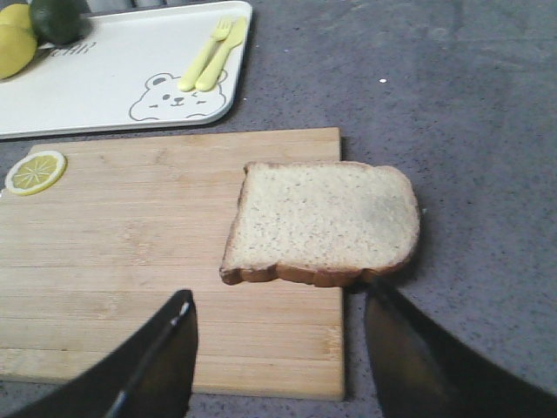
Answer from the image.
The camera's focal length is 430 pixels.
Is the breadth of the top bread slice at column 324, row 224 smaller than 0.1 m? Nope.
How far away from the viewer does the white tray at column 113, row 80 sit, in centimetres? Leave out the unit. 55.4
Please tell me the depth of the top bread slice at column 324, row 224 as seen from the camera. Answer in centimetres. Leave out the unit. 31.5
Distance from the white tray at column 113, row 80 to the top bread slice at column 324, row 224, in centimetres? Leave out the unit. 38.1
